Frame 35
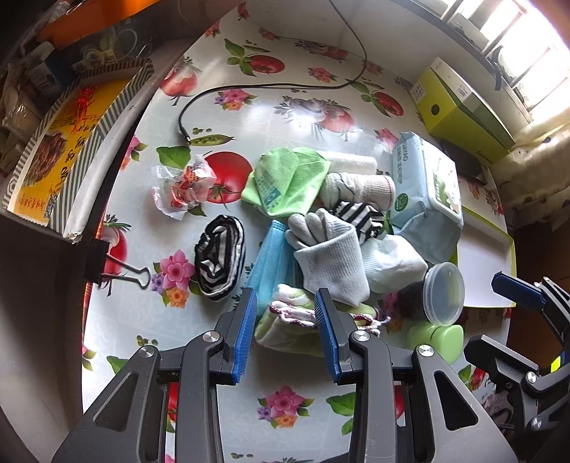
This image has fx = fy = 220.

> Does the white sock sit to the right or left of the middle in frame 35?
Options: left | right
right
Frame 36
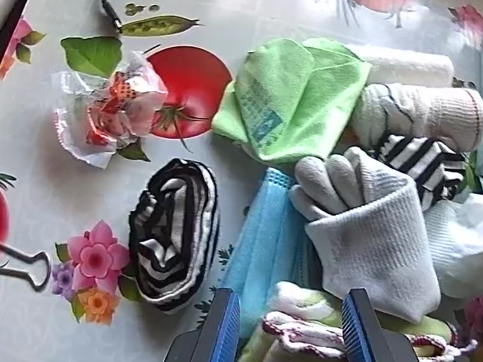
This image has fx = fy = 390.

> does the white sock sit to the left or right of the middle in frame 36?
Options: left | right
right
